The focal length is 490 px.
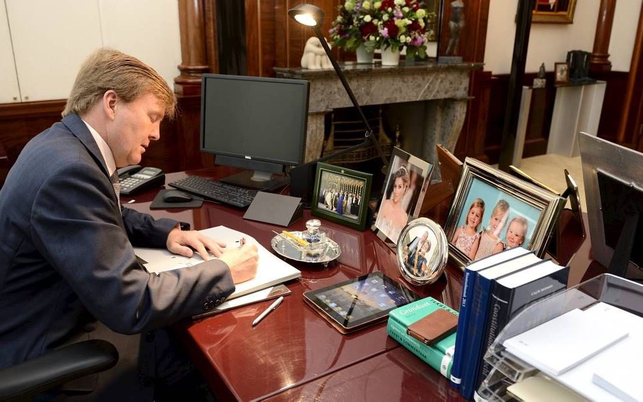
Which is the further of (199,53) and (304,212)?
(199,53)

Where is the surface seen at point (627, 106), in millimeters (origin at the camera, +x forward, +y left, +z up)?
(5031, -3139, 963)

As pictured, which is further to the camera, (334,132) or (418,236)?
(334,132)

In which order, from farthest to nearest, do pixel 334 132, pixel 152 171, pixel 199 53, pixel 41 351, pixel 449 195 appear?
pixel 334 132 > pixel 199 53 > pixel 152 171 > pixel 449 195 > pixel 41 351

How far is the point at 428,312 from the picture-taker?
0.97 meters

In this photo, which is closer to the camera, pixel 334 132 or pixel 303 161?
pixel 303 161

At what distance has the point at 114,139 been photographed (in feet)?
3.66

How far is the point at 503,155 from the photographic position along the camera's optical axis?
4.47 meters

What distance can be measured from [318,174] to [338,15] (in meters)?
2.44

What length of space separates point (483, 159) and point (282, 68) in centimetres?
232

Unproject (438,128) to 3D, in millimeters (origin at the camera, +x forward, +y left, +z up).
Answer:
(4270, -1018, 631)

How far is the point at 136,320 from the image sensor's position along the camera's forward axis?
3.16 ft

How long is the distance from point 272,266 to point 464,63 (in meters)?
3.29

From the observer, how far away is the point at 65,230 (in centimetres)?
93

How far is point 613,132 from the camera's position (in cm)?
526

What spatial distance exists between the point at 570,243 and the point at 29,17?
278 cm

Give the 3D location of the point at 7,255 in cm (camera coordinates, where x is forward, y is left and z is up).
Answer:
(101, 65, -11)

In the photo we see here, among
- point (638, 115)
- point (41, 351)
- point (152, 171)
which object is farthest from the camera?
point (638, 115)

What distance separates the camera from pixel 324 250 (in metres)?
1.28

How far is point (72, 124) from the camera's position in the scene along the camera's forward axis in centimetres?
108

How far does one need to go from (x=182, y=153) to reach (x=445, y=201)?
2.03m

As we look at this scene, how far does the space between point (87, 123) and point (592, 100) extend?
17.6 ft

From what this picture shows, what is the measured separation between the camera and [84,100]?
1.08 meters
